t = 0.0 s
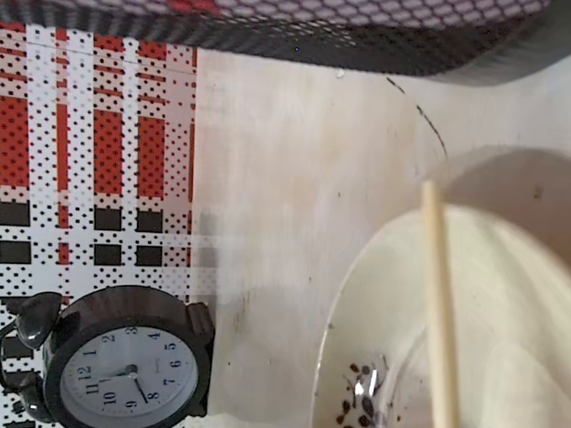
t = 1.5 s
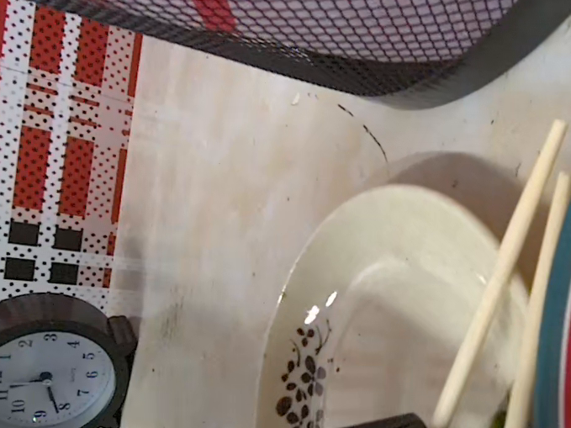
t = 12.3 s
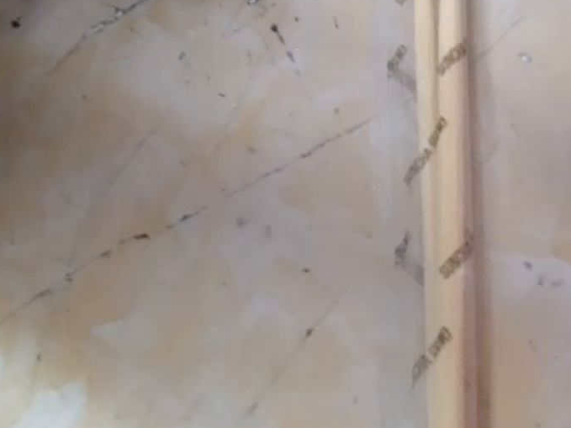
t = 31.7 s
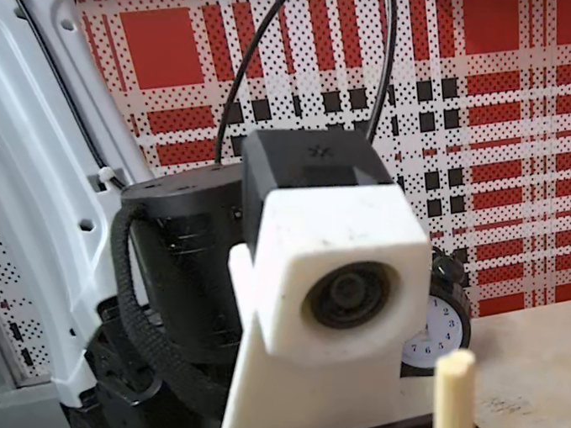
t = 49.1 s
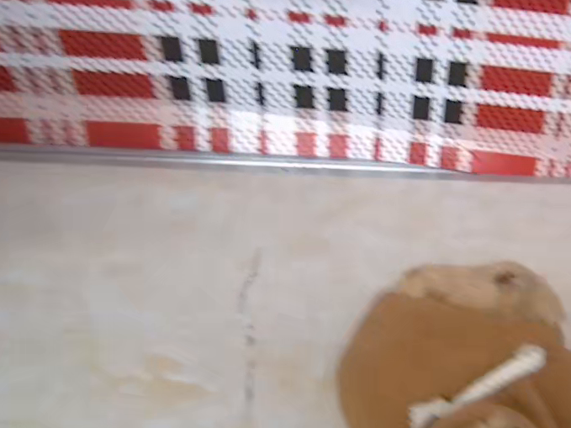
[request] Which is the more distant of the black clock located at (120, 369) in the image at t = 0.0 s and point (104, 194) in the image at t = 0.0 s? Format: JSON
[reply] {"value": "point (104, 194) in the image at t = 0.0 s"}
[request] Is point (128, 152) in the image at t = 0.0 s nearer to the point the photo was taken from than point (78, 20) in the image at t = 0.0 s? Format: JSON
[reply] {"value": false}
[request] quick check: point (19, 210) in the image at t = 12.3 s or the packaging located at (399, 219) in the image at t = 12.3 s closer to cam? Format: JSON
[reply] {"value": "packaging located at (399, 219) in the image at t = 12.3 s"}
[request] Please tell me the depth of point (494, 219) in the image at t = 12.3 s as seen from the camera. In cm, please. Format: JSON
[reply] {"value_cm": 10.9}
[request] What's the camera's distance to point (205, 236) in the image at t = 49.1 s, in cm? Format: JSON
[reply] {"value_cm": 46.7}
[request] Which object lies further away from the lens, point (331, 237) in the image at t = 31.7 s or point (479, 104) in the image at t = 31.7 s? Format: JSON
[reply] {"value": "point (479, 104) in the image at t = 31.7 s"}
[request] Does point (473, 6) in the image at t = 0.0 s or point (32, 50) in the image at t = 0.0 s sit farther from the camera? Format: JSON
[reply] {"value": "point (32, 50) in the image at t = 0.0 s"}
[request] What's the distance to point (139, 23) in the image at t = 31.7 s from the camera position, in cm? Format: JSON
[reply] {"value_cm": 68.2}
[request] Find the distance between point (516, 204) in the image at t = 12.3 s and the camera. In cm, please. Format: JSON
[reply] {"value_cm": 10.8}
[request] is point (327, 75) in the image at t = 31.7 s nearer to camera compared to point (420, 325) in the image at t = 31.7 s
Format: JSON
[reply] {"value": false}
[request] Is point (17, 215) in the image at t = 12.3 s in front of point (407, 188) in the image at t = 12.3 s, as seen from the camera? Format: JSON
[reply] {"value": false}
